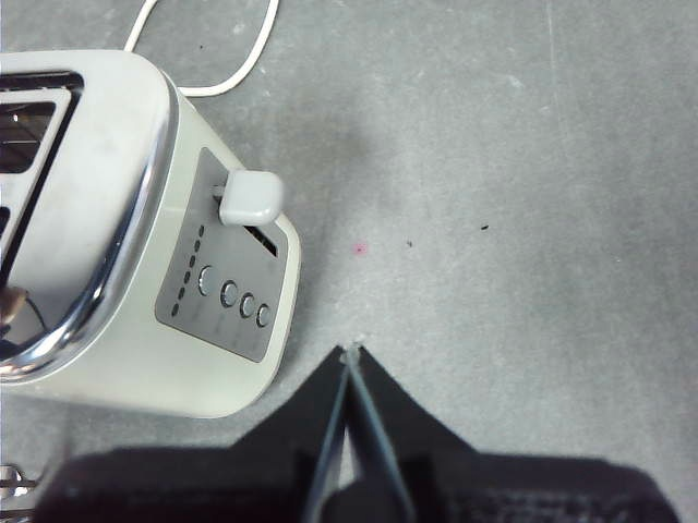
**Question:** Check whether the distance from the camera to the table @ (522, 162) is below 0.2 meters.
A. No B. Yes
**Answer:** A.

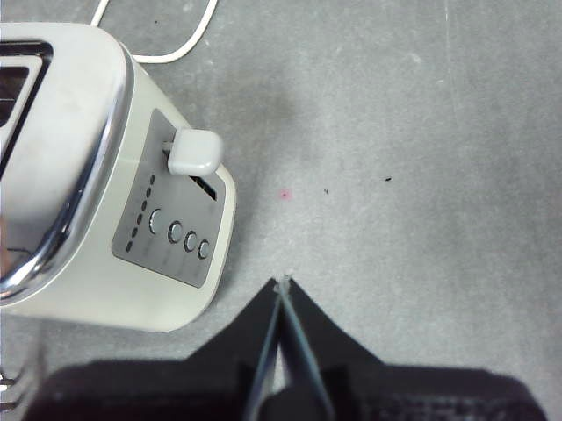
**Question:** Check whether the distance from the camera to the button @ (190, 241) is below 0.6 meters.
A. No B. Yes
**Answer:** B.

